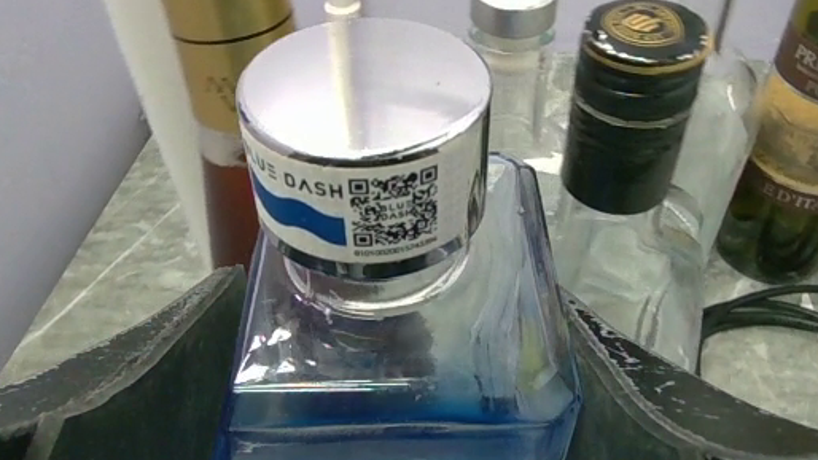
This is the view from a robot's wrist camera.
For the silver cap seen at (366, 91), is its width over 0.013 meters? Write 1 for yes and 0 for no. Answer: 1
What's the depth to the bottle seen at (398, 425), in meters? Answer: about 0.096 meters
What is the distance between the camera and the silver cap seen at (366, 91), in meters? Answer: about 0.092 meters
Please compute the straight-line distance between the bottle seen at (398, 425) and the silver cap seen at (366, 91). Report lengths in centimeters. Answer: about 4.6 centimeters
